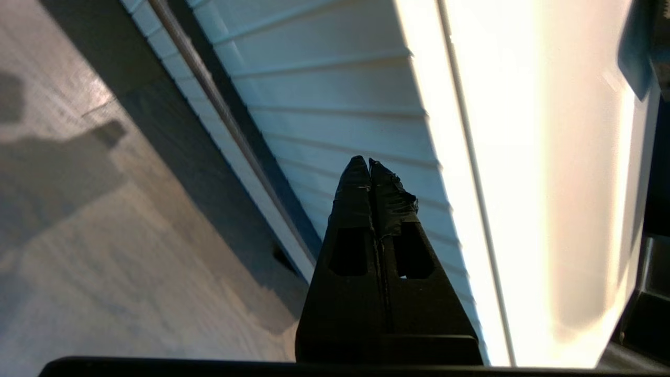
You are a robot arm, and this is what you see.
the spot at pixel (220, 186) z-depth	51.3 centimeters
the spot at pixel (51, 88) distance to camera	37.4 centimeters
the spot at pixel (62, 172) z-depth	39.3 centimeters
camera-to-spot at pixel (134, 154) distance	43.6 centimeters
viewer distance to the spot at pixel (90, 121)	40.0 centimeters
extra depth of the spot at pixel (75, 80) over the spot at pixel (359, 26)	26.6 centimeters
